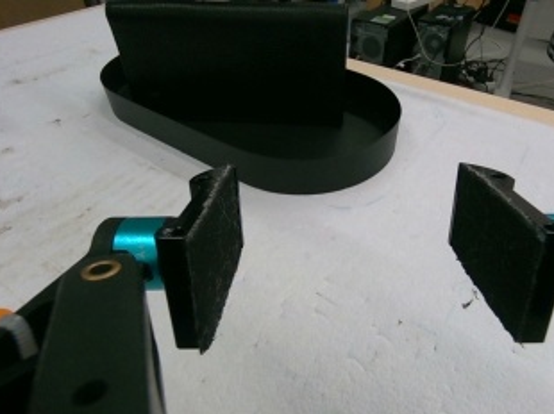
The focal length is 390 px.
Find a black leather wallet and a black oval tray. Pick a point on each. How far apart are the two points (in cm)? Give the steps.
Black leather wallet: pixel (227, 61), depth: about 31.1 cm
Black oval tray: pixel (310, 166), depth: about 25.6 cm
Gap across the image: about 11.3 cm
Depth gap = 31.1 - 25.6 = 5.5 cm
Distance = sqrt(gap across the image^2 + depth gap^2) = sqrt(11.3^2 + 5.5^2) = 12.6 cm
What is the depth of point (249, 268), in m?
0.224
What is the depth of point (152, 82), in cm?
32.9
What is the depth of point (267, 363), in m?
0.182
